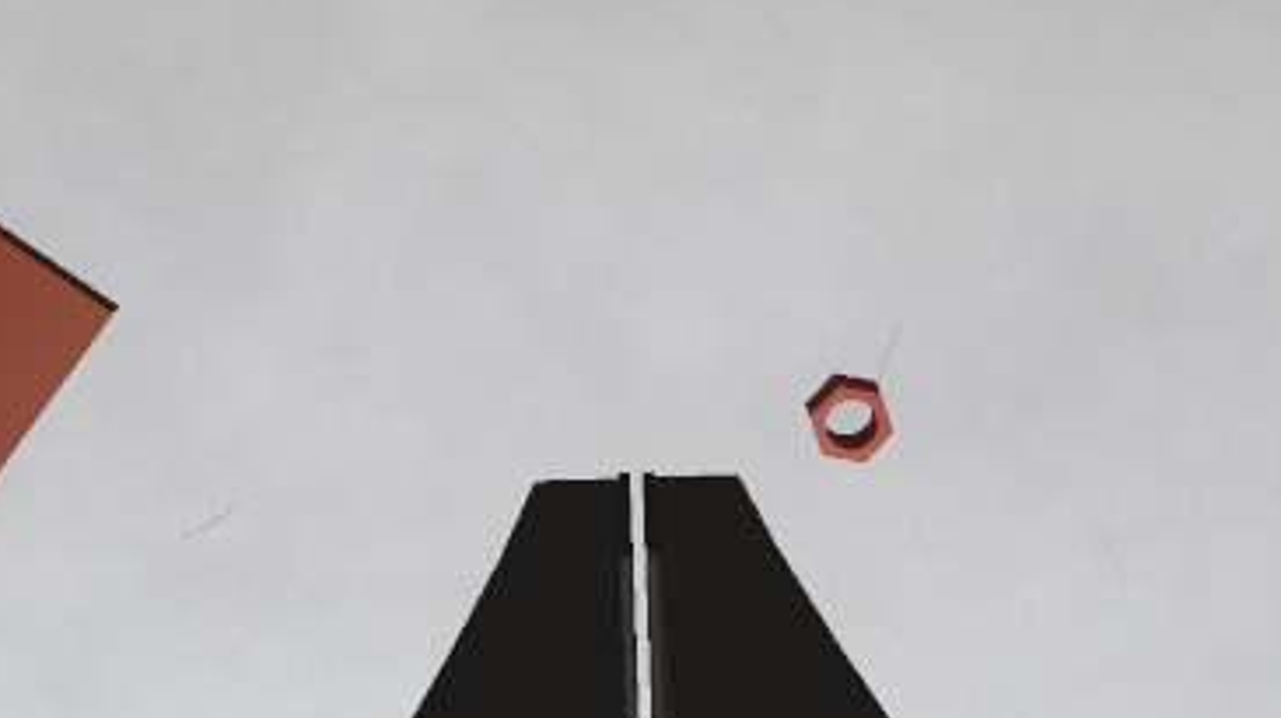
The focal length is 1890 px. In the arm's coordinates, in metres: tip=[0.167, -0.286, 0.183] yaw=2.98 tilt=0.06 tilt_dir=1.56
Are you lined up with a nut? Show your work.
Nut: at (866, 436)
Spot straight below the gripper: (621, 244)
Gap right in the image: about 0.031 m
Gap up in the image: about -0.025 m
Image right, in the arm's axes = (cos(yaw), sin(yaw)) = (cos(2.98), sin(2.98)) = (-0.987, 0.161)
Image up, in the arm's axes = (-sin(yaw), cos(yaw)) = (-0.161, -0.987)
Move = gap right * image right + gap up * image up = 0.031 * (-0.987, 0.161) + (-0.025) * (-0.161, -0.987) = (-0.027, 0.030) m
Goal = tip + move = (0.167, -0.286) + (-0.027, 0.030) = (0.140, -0.256) m
Distance to move = sqrt((-0.027)^2 + 0.030^2) = 0.040 m
Lined up (within 0.02 m)? 0.040 >= 0.02, so no
